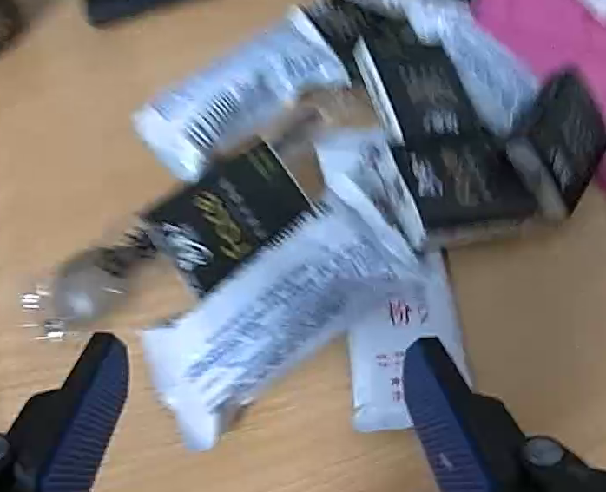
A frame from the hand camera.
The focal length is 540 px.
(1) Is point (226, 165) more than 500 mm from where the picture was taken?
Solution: no
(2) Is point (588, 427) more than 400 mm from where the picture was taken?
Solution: no
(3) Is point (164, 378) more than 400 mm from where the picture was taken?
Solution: no
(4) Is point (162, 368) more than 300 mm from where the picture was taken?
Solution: no
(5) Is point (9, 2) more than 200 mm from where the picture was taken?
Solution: yes
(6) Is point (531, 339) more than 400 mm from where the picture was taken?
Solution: no
